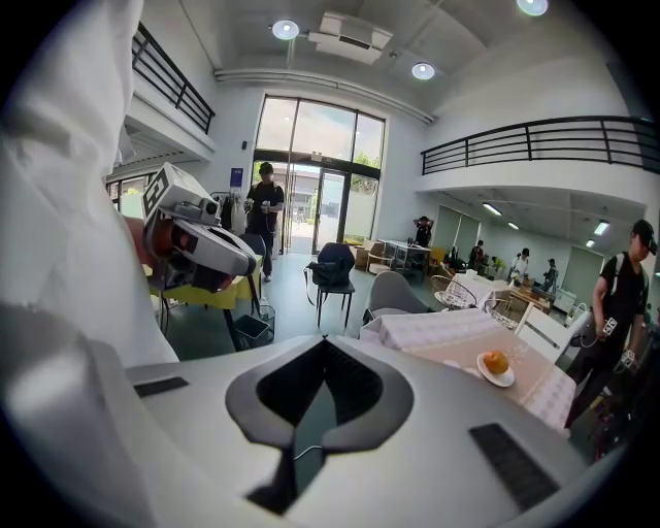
From the lens, the surface at x=299, y=228 is about 13.8 ft away.
When the surface at x=300, y=176 and the blue sign seen at x=236, y=176 are compared by camera distance, the farther is the surface at x=300, y=176.
Between the surface at x=460, y=328 and the surface at x=335, y=245, the one more in the foreground is the surface at x=460, y=328.
The z-distance from the camera to the surface at x=220, y=195 is 9.9 ft.
Measured point to point, the blue sign seen at x=236, y=176 and the surface at x=299, y=228 are 6.8 ft apart.
In this image, the depth of the surface at x=368, y=119 is roughly 11.6 ft.
The camera depth at the surface at x=321, y=180 is 12.7 ft.
